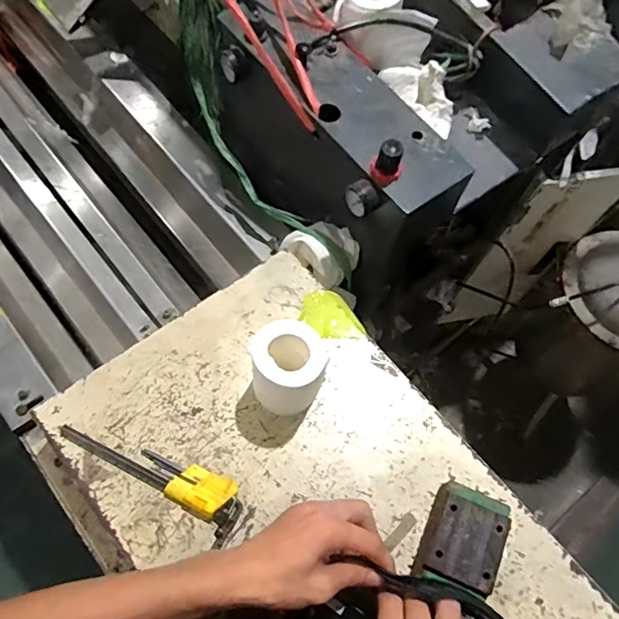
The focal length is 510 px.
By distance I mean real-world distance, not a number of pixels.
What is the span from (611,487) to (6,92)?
1.726 meters

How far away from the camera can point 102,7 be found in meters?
1.669

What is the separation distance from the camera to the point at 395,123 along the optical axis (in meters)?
0.679

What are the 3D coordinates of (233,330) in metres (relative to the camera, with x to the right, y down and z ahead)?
(-0.098, 0.031, 0.651)

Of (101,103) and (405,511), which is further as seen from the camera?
(101,103)

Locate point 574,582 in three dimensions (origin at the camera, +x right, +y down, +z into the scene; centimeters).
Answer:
(28.8, 30.0, 53.9)

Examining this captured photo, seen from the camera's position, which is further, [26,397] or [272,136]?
[272,136]

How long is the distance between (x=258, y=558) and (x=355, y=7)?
2.323ft

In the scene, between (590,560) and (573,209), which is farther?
(590,560)

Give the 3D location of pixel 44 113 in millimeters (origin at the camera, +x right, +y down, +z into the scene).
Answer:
(-479, -346, 943)

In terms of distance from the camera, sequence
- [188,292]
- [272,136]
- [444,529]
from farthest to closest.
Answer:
[188,292] → [272,136] → [444,529]

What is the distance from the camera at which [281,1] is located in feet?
2.278

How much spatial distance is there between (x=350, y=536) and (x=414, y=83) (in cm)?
63.7

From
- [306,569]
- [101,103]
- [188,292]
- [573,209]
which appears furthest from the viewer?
[573,209]

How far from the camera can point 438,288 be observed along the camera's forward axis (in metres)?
1.285

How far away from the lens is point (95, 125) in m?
0.958

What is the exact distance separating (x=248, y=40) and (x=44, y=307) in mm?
513

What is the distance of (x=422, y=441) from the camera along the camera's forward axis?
1.960 feet

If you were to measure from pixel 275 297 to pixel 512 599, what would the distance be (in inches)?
17.50

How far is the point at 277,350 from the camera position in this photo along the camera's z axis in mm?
537

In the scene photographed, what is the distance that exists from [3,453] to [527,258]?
1.704 metres

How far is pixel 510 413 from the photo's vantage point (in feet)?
4.857

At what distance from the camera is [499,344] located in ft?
5.338
